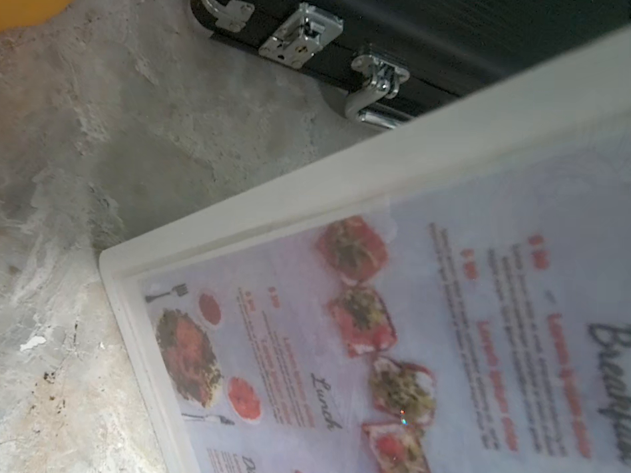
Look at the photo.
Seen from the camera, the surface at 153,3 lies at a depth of 23.5 cm.
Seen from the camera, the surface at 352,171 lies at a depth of 11.3 cm.
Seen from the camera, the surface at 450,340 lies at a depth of 11.1 cm.
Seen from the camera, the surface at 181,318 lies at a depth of 16.9 cm.
